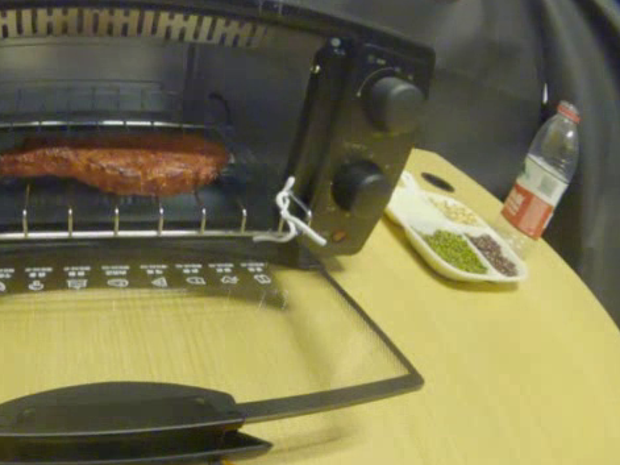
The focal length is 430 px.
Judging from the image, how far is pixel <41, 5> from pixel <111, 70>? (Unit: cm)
The actual distance between pixel <41, 5> and pixel <111, 70> is close to 27.6 centimeters.
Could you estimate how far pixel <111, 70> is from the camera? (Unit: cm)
Looking through the camera, pixel <111, 70> is about 38.8 centimeters away.
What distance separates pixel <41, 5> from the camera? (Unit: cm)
Pixel <41, 5> lies at roughly 13.9 centimeters from the camera.
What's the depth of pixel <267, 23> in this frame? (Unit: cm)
The distance between the camera and pixel <267, 23> comes out to 19.8 centimeters.
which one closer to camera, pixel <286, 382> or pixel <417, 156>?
Of pixel <286, 382> and pixel <417, 156>, the one in front from the camera's view is pixel <286, 382>.
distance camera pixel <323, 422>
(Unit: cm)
Pixel <323, 422> lies at roughly 20.9 centimeters from the camera.
